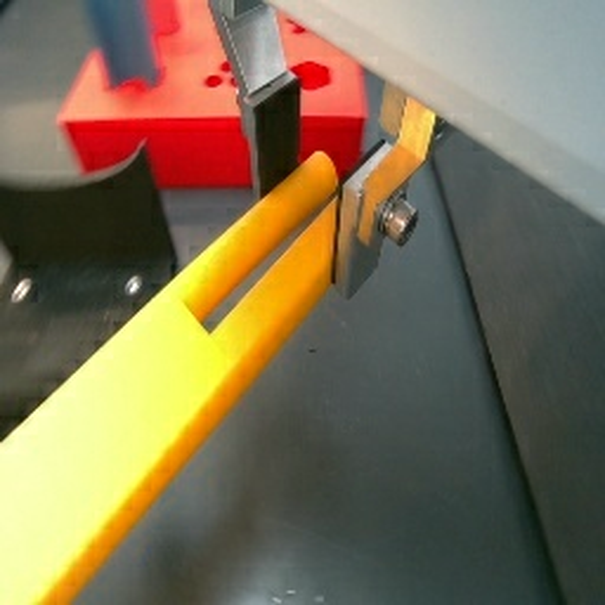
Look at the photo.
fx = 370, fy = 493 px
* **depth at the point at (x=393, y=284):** 26 cm
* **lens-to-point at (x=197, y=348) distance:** 13 cm
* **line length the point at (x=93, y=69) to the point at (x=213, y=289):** 25 cm
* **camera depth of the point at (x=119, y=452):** 11 cm
